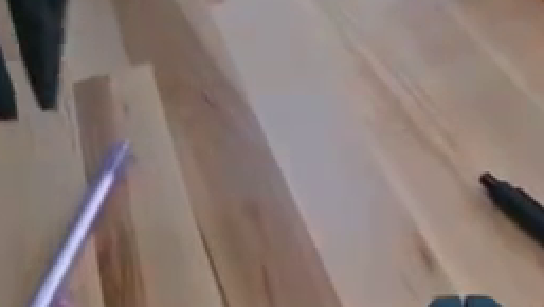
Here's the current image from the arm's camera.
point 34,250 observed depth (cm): 31.9
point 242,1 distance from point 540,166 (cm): 23.7
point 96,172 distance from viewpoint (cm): 35.4
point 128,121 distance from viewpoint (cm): 38.3
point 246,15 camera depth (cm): 44.9
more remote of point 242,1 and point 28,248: point 242,1
